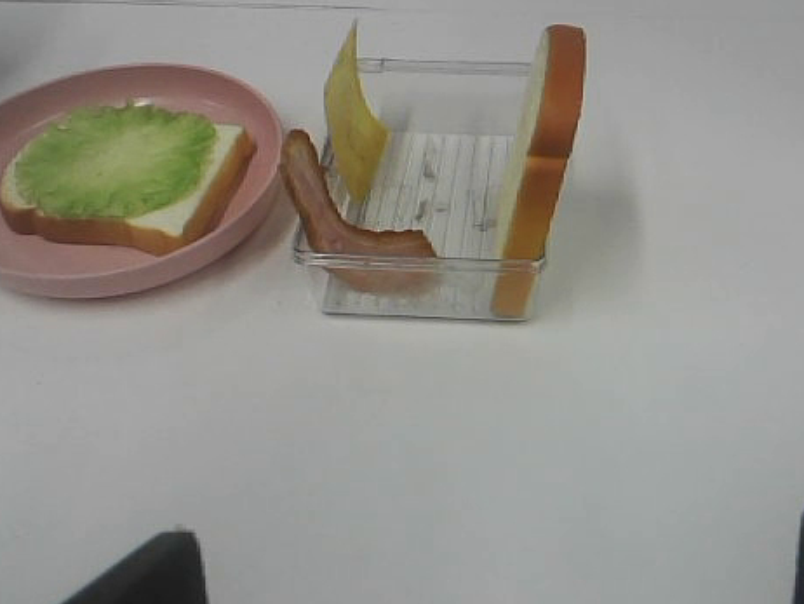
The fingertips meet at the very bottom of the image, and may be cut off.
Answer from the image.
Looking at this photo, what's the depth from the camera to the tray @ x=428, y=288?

I'd estimate 45.7 centimeters.

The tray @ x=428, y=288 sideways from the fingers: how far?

My estimate is 2.5 centimeters to the left.

